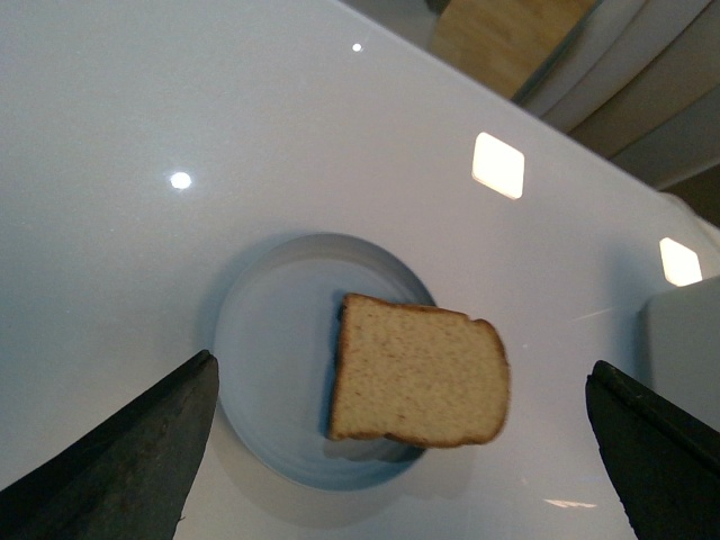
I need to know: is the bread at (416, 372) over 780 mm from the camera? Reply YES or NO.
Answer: NO
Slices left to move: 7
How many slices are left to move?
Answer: There are 7 slices left to move.
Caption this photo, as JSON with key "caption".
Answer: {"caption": "A slice of bread resting partly on a plate on a shiny pale table"}
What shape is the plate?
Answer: Round, like a disc
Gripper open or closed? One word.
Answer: Open
